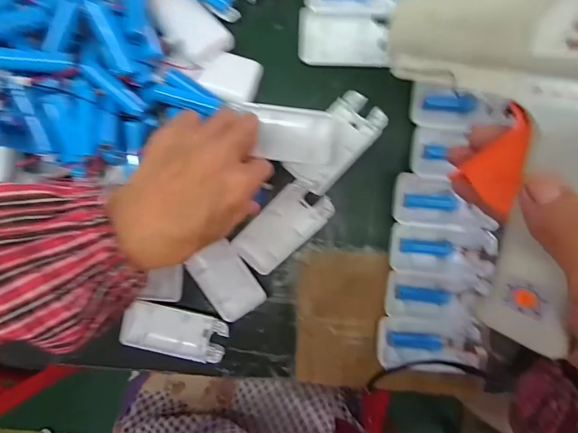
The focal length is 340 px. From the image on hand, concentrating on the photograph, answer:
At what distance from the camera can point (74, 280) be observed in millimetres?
169

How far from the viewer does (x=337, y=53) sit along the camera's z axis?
1.008 ft

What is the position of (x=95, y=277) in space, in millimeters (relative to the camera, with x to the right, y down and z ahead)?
(-102, 33, 179)

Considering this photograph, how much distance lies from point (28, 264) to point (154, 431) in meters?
0.295

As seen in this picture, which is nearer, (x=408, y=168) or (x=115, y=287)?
(x=115, y=287)

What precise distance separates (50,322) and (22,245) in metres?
0.040

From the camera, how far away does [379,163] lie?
1.062 ft

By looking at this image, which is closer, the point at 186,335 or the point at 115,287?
the point at 115,287

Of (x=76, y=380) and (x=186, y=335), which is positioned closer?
(x=186, y=335)

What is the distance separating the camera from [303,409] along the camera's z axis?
1.086 ft

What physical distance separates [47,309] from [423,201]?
11.42 inches

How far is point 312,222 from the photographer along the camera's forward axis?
11.92 inches

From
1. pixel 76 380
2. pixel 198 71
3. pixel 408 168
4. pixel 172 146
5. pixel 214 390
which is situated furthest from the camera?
pixel 76 380

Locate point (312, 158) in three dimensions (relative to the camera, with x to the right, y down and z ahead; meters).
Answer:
(0.021, -0.052, 0.300)

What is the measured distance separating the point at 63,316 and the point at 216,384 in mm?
279

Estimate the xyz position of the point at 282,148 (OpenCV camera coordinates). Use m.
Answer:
(-0.006, -0.059, 0.298)

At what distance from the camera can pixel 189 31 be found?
285 mm

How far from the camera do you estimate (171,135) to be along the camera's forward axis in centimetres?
22.1

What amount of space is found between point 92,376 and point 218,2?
4.228 feet

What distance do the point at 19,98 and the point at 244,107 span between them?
0.162 meters

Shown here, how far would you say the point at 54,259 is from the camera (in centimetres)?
16.7

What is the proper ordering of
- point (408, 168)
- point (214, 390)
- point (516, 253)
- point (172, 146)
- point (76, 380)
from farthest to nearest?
point (76, 380)
point (214, 390)
point (408, 168)
point (172, 146)
point (516, 253)

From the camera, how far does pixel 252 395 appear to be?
0.371 metres
